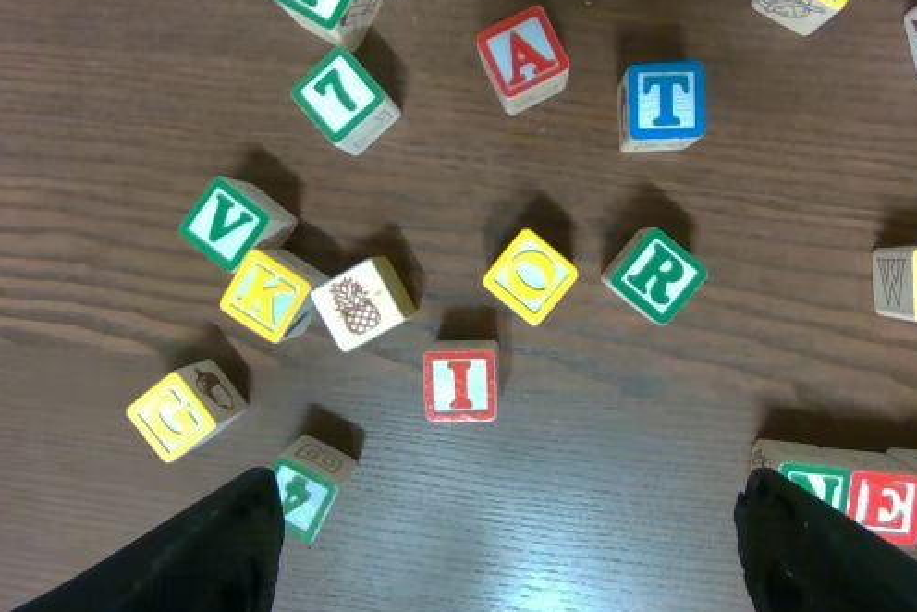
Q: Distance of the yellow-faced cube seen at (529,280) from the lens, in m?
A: Around 0.25 metres
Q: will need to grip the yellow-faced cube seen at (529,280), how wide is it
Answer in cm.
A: Around 3 centimetres
